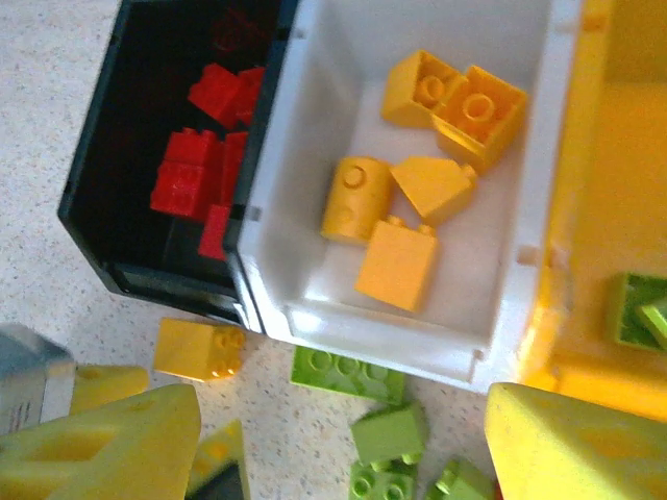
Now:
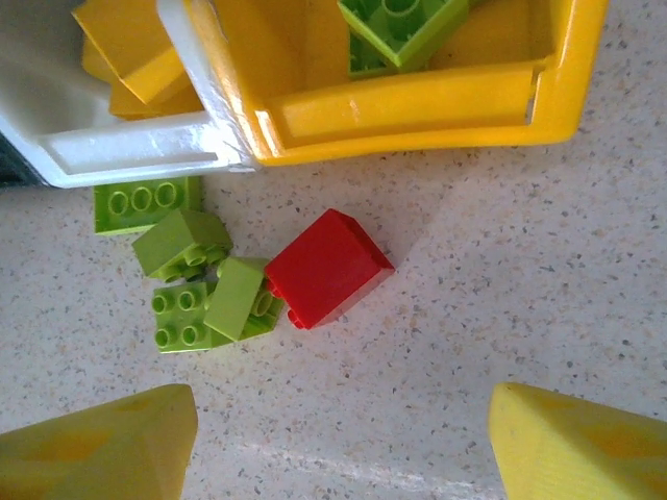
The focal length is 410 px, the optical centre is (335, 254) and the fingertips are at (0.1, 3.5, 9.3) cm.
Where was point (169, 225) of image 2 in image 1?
[396, 422]
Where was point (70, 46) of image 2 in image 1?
[317, 211]
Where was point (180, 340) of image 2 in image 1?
out of view
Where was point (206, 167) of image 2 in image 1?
[451, 382]
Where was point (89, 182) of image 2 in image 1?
[309, 346]
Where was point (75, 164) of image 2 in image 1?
[305, 331]
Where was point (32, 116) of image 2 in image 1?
[280, 280]
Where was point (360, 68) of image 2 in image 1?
[629, 339]
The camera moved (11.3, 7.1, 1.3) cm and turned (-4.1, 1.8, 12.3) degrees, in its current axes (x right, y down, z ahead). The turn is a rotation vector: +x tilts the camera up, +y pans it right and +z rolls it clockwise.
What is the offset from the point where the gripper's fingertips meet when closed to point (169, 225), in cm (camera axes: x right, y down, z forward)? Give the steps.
Same point in image 1: (396, 422)
Lens distortion: small
With the camera's turn undone = (396, 422) rotated by (4.1, -1.8, -12.3) degrees = (412, 373)
Disparity in x = 412 − 169 = 243 px
Pixels from centre = 412 − 335 = 77 px
Depth = (focal length × move right − pixels from centre × move ahead) ÷ disparity = (410 × 11.3 − 77 × 1.3) ÷ 243 = (4633 − 100.1) ÷ 243 = 4532.9 ÷ 243 = 18.7 cm
Right of the camera = (x − centre x) × depth ÷ focal length = (169 − 335) × 18.7 ÷ 410 = -7.6 cm
Down from the camera = (y − centre y) × depth ÷ focal length = (225 − 254) × 18.7 ÷ 410 = -1.3 cm
From the fingertips = (right, down, depth) − fingertips = (-7.6, -1.3, 18.7) − (0.1, 3.5, 9.3) = (-7.7, -4.8, 9.4) cm
Between the fingers? no
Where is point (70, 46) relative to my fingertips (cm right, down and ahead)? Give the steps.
Same point in image 1: (317, 211)
Lens distortion: small
With the camera's turn undone = (317, 211) rotated by (4.1, -1.8, -12.3) degrees = (292, 187)
Disparity in x = 292 − 70 = 222 px
Pixels from centre = 292 − 335 = -43 px
Depth = (focal length × move right − pixels from centre × move ahead) ÷ disparity = (410 × 11.3 − (-43) × 1.3) ÷ 222 = (4633 − (-55.9)) ÷ 222 = 4688.9 ÷ 222 = 21.1 cm
Right of the camera ≈ -13.8 cm
Down from the camera ≈ -10.9 cm
From the fingertips = (right, down, depth) − fingertips = (-13.8, -10.9, 21.1) − (0.1, 3.5, 9.3) = (-13.9, -14.4, 11.8) cm
Between the fingers? no
